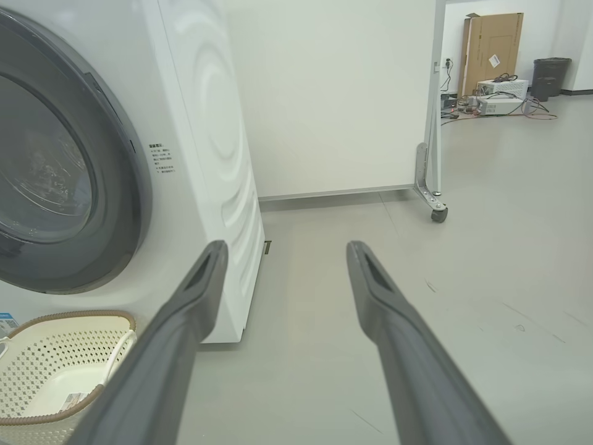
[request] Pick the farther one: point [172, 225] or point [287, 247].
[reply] point [287, 247]
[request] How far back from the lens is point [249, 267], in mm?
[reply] 801
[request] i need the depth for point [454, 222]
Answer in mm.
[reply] 1074
